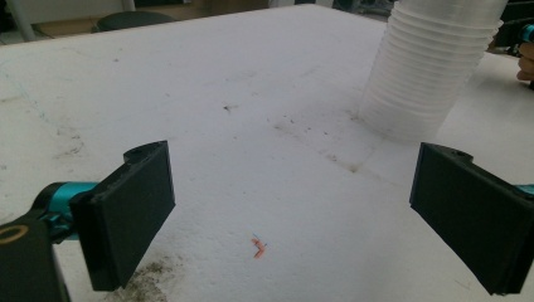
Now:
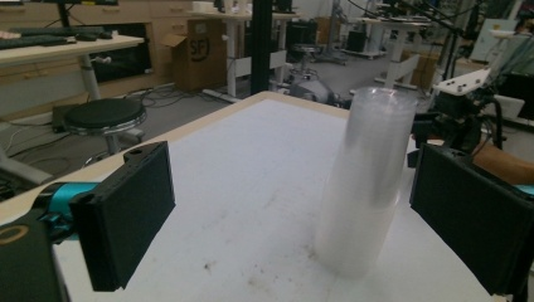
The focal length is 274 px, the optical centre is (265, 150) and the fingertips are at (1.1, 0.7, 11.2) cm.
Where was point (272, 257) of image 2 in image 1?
[306, 112]
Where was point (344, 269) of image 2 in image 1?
[393, 135]
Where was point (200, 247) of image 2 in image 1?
[221, 93]
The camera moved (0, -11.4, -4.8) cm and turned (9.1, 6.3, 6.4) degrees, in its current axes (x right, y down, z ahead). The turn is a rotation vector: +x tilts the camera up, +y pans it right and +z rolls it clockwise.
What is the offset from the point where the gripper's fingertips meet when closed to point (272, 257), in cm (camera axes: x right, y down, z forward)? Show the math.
Match in image 1: (306, 112)
Lens distortion: small
Corrected for the turn = (306, 112) rotated by (-9.1, -6.3, -6.4) degrees = (273, 153)
Disparity in y = 153 - 257 = -104 px
Pixels from centre = 153 - 150 = 3 px
Depth = (focal length * move down - pixels from centre * move ahead) / disparity = (274 * (-11.4) - 3 * (-4.8)) / (-104) = (-3123.6 - (-14.4)) / (-104) = -3109.2 / (-104) = 29.9 cm
Right of the camera = (x - centre x) * depth / focal length = (272 - 265) * 29.9 / 274 = 0.8 cm
Down from the camera = (y - centre y) * depth / focal length = (257 - 150) * 29.9 / 274 = 11.7 cm
From the fingertips = (right, down, depth) - fingertips = (0.8, 11.7, 29.9) - (1.1, 0.7, 11.2) = (-0.3, 11.0, 18.7) cm
Would closing now pinch that exact spot? no
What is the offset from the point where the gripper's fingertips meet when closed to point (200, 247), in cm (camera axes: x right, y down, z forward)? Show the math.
Match in image 1: (221, 93)
Lens distortion: small
Corrected for the turn = (221, 93) rotated by (-9.1, -6.3, -6.4) degrees = (187, 143)
Disparity in y = 143 - 247 = -104 px
Pixels from centre = 143 - 150 = -7 px
Depth = (focal length * move down - pixels from centre * move ahead) / disparity = (274 * (-11.4) - (-7) * (-4.8)) / (-104) = (-3123.6 - 33.6) / (-104) = -3157.2 / (-104) = 30.4 cm
Right of the camera = (x - centre x) * depth / focal length = (200 - 265) * 30.4 / 274 = -7.2 cm
Down from the camera = (y - centre y) * depth / focal length = (247 - 150) * 30.4 / 274 = 10.8 cm
From the fingertips = (right, down, depth) - fingertips = (-7.2, 10.8, 30.4) - (1.1, 0.7, 11.2) = (-8.3, 10.1, 19.2) cm
Would closing now pinch that exact spot? no
